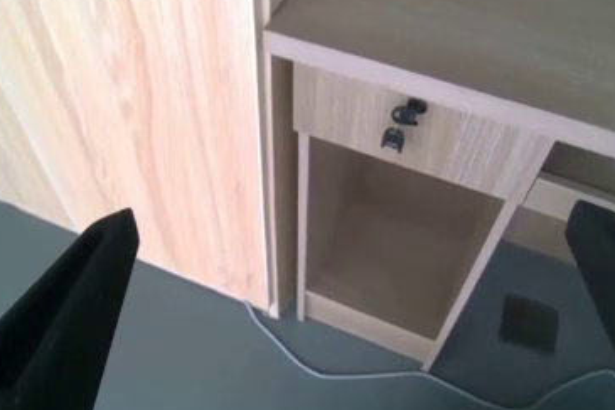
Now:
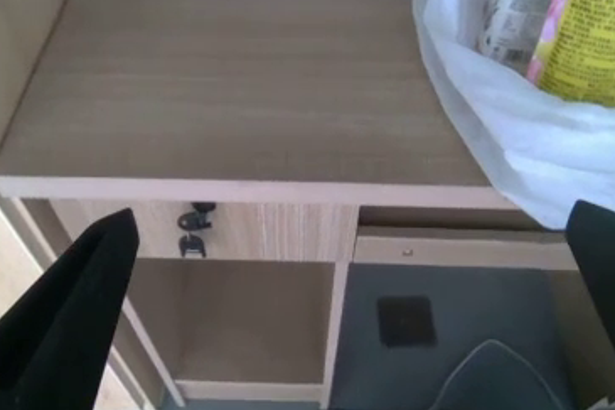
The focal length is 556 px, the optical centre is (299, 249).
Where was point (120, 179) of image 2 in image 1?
[361, 59]
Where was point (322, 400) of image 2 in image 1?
[426, 362]
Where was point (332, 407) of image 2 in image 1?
[432, 372]
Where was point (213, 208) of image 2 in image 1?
[423, 110]
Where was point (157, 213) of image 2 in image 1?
[374, 101]
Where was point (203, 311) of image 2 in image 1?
[348, 243]
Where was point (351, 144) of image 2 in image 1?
[565, 86]
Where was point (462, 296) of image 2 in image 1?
[595, 321]
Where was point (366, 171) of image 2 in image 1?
[573, 109]
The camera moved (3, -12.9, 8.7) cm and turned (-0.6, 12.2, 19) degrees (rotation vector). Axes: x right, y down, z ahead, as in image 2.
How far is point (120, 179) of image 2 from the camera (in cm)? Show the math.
Match in image 1: (361, 59)
Lens distortion: small
Without the rotation = (361, 59) rotated by (0.6, -12.2, -19) degrees = (177, 60)
Disparity in y = 60 - 179 = -119 px
Pixels from centre = 60 - 249 = -189 px
Depth = (focal length · move down - pixels from centre · move ahead) / disparity = (556 · (-12.9) - (-189) · 8.7) / (-119) = (-7172.4 - (-1644.3)) / (-119) = -5528.1 / (-119) = 46.5 cm
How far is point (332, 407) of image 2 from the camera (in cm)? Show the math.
Match in image 1: (432, 372)
Lens distortion: small
Without the rotation = (432, 372) rotated by (0.6, -12.2, -19) degrees = (343, 333)
Disparity in y = 333 - 407 = -74 px
Pixels from centre = 333 - 249 = 84 px
Depth = (focal length · move down - pixels from centre · move ahead) / disparity = (556 · (-12.9) - 84 · 8.7) / (-74) = (-7172.4 - 730.8) / (-74) = -7903.2 / (-74) = 106.8 cm
